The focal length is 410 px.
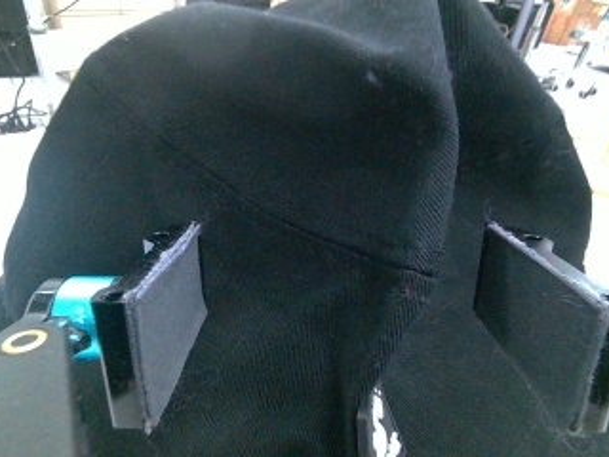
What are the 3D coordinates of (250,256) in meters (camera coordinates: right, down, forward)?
(-0.015, 0.008, 0.118)

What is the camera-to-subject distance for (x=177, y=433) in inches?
4.09

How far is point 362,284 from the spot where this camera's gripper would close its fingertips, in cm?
1.1

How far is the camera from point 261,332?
0.121 m

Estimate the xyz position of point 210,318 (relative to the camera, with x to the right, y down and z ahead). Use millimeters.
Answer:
(-24, 23, 105)

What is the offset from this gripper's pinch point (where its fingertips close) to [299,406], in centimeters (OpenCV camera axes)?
(-1.0, 4.3, 0.3)

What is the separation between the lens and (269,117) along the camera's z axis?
114 mm

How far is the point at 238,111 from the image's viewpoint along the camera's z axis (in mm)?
115

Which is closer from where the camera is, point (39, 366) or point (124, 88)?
point (39, 366)

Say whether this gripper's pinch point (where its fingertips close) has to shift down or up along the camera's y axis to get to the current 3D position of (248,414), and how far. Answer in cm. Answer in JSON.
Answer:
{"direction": "down", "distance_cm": 4.5}

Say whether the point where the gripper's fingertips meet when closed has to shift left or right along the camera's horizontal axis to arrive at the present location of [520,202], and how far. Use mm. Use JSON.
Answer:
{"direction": "right", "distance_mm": 72}

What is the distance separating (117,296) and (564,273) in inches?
3.09

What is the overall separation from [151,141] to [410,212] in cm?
7.7

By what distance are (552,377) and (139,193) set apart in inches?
4.53

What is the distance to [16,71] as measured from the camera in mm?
2240

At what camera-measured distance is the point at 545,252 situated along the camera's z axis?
0.278 feet

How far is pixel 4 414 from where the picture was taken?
49 millimetres

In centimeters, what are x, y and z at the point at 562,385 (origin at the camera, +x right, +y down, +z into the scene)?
(4.6, 2.8, 7.4)

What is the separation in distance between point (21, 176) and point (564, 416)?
0.356 meters

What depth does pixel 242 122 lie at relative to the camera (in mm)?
116

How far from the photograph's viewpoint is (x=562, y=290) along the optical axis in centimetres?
7.4

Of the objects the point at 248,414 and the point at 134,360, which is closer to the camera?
the point at 134,360

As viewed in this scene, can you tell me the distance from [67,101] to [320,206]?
81 mm
